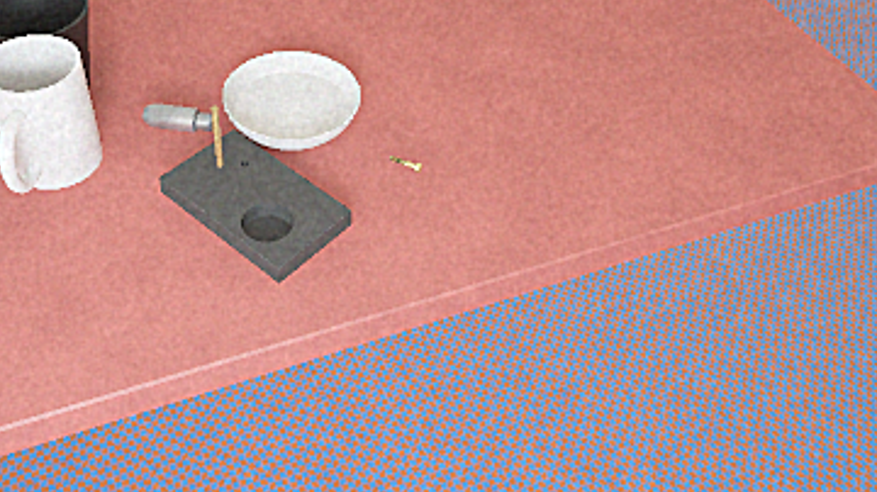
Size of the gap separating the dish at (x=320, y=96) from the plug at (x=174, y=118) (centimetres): 1.0 cm
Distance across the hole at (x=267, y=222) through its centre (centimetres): 3.6 cm
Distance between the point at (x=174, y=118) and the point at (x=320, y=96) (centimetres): 12.0 cm
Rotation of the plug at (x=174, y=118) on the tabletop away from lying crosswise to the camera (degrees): 5°
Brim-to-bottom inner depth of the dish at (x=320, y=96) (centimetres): 1.6 cm
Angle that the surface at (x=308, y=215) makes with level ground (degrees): 0°
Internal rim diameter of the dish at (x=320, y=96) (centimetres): 10.7 cm
